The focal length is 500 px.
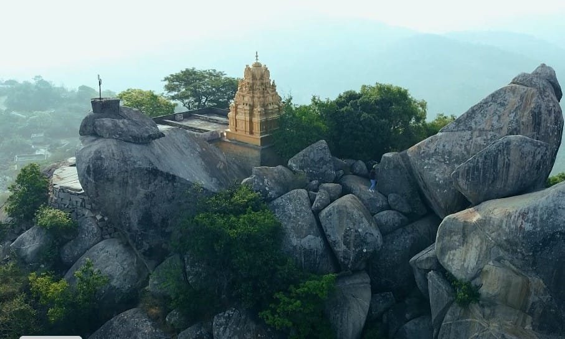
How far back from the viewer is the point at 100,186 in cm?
1680

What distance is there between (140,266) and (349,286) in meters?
7.52

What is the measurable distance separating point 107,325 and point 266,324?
5.31 meters

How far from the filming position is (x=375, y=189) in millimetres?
19203

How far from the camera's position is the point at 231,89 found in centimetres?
3209

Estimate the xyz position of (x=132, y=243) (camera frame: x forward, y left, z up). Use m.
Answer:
(17.69, 5.26, -2.62)

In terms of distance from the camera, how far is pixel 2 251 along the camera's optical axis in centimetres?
1980

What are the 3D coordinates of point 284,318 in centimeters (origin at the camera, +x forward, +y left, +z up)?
(1502, -7, -446)

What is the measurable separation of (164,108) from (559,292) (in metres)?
23.0

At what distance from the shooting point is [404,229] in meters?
17.9

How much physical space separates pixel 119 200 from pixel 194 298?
4191mm

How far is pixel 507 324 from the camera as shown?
14219mm

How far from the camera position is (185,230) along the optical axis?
54.6 ft

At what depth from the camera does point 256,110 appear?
2144 cm

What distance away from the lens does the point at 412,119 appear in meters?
22.3

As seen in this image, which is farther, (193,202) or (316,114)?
(316,114)

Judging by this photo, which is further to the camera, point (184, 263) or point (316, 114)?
point (316, 114)

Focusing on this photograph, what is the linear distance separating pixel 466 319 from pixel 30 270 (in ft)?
49.5

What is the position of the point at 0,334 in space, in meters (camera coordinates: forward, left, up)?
(15.75, 8.84, -5.16)

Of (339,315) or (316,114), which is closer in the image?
(339,315)

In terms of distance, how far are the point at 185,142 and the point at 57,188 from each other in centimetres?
552
